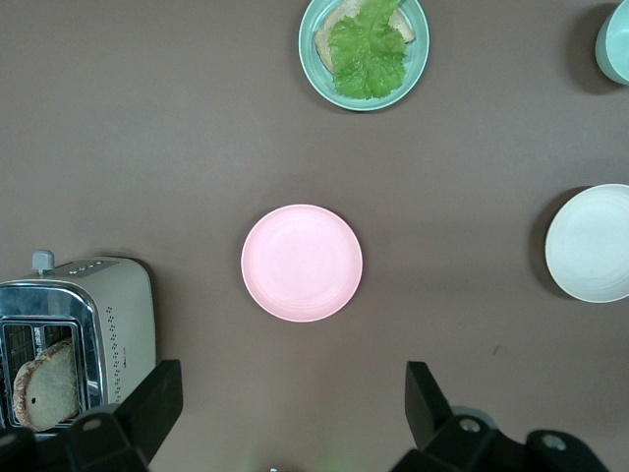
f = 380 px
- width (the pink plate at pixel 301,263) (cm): 20.0
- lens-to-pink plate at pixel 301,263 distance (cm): 64.5
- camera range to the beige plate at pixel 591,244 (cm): 62.0
